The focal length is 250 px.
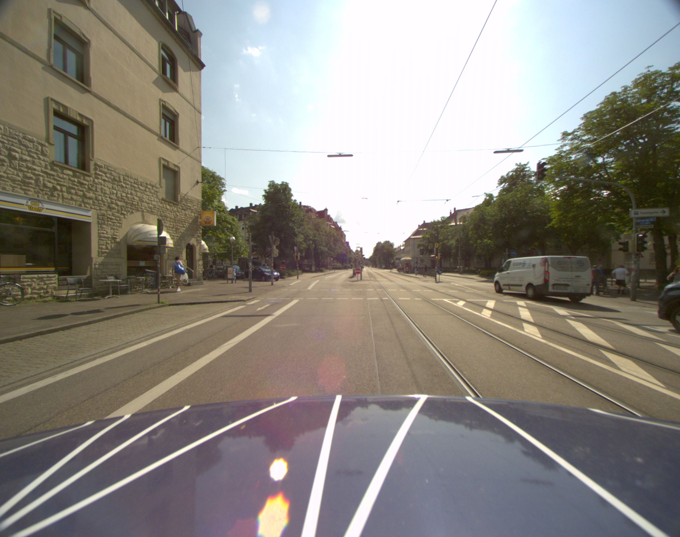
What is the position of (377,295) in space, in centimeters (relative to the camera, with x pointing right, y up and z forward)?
(209, -149, 1407)

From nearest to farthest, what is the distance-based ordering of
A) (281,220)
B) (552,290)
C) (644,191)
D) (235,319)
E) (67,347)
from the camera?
(67,347) < (235,319) < (552,290) < (644,191) < (281,220)

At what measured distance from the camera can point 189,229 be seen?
16470 millimetres

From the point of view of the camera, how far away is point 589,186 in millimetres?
17887

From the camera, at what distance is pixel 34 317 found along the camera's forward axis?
734 cm

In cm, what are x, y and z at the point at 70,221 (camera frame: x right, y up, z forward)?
(-1042, 180, 978)

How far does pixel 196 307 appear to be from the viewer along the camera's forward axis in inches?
395

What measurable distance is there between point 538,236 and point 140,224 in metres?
36.7

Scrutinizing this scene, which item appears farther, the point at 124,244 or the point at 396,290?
the point at 396,290

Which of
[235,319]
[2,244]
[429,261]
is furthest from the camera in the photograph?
[429,261]

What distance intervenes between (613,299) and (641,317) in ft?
20.6

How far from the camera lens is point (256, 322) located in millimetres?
7761

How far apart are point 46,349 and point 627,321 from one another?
15271 mm

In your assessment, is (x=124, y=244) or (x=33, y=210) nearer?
(x=33, y=210)

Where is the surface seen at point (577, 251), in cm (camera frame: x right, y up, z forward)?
(4021, 293, 4269)

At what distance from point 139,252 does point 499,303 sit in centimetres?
2181

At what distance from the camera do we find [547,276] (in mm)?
10413

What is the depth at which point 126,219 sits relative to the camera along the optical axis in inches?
478

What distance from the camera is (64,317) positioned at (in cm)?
741

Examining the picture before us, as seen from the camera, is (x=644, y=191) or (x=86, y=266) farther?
(x=644, y=191)

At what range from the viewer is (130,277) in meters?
13.3

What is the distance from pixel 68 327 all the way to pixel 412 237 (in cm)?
7909

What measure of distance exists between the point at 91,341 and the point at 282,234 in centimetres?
2947
